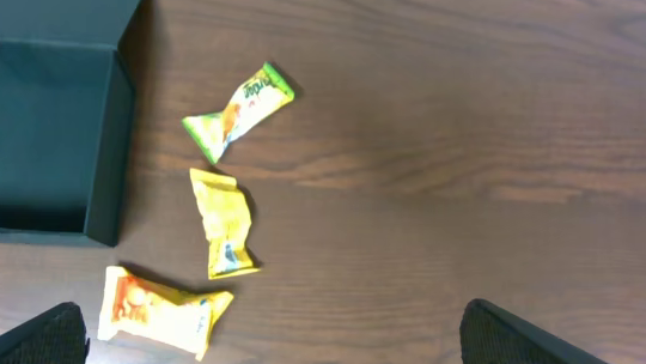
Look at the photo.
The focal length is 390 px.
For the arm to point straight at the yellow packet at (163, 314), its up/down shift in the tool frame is 180 millimeters down.
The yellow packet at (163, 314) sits 286 millimeters from the gripper's fingertips.
